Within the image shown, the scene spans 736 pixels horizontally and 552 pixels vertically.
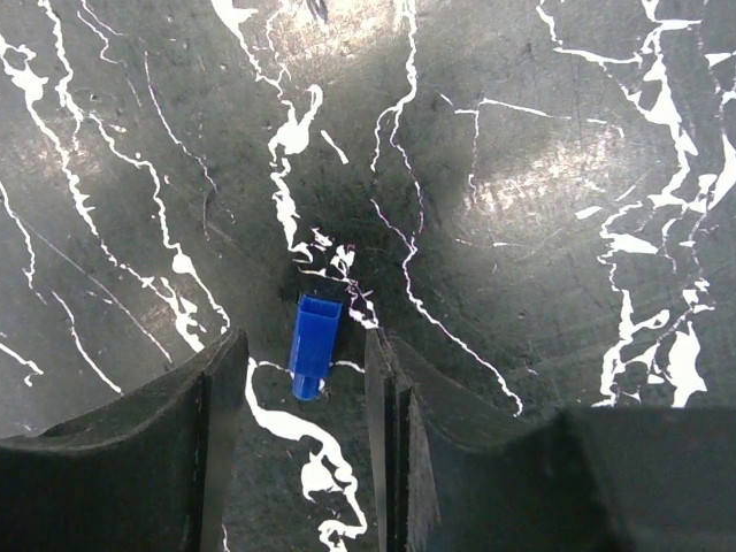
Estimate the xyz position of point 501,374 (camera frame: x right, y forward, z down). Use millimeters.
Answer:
(44, 167, 32)

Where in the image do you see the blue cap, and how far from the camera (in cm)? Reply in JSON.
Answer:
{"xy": [314, 343], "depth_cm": 15.6}

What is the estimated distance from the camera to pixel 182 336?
0.17 meters

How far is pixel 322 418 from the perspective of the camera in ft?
0.59

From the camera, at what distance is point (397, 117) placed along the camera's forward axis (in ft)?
0.45

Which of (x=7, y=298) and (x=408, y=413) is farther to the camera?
(x=7, y=298)

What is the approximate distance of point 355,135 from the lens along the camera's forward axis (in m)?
0.14

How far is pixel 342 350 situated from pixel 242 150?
72 mm

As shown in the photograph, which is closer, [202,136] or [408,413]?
[408,413]

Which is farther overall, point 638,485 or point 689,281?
point 689,281

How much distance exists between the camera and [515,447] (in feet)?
0.14

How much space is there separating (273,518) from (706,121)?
7.86 inches

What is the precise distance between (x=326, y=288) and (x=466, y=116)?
2.58 inches

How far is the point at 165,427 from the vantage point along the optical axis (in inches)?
3.04

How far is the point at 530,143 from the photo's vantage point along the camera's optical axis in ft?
0.46

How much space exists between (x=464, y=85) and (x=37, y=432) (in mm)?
206

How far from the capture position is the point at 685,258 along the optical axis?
148 mm

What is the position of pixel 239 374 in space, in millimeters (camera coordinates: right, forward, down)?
(-40, 153, 31)
